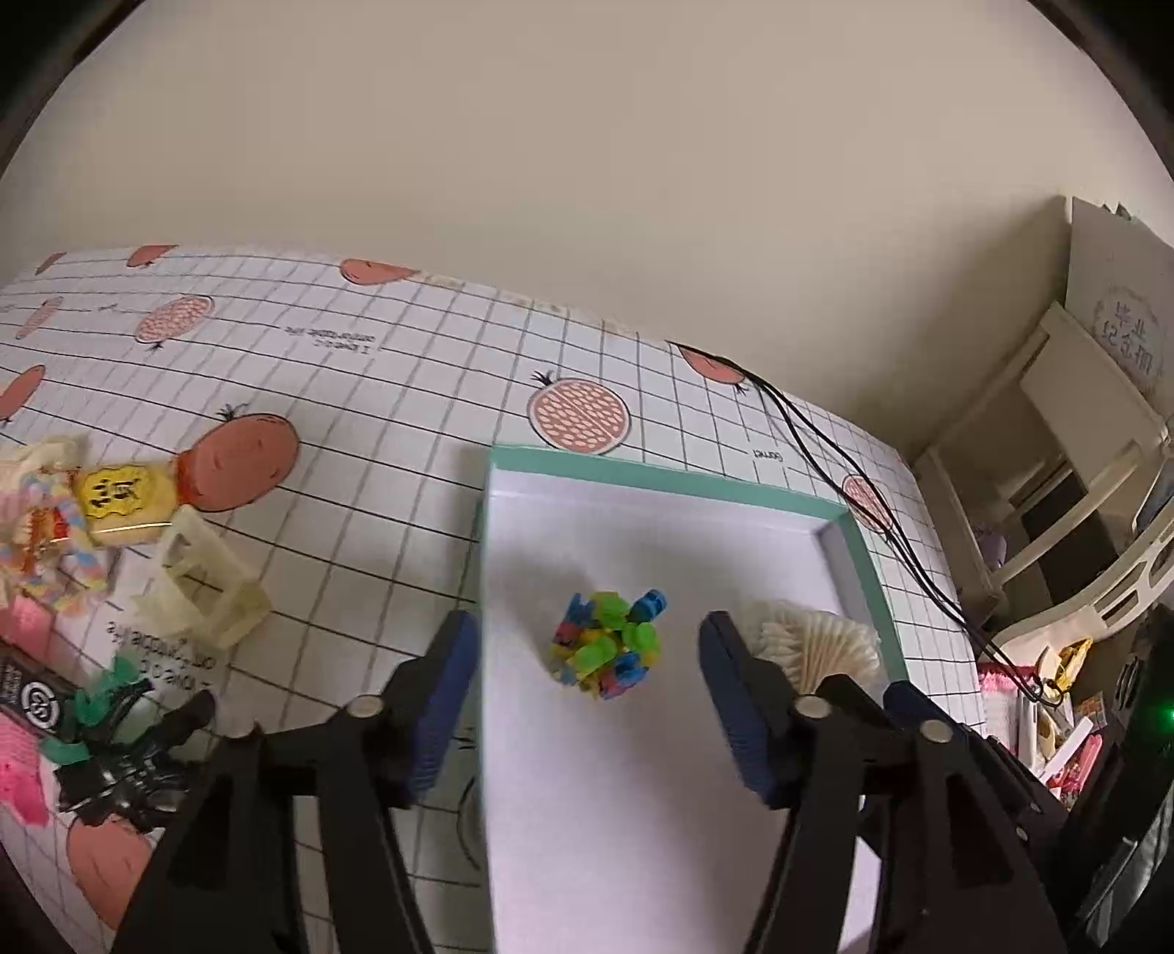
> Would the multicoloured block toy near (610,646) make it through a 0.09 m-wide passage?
yes
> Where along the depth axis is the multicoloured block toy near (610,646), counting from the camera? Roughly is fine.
about 6 in
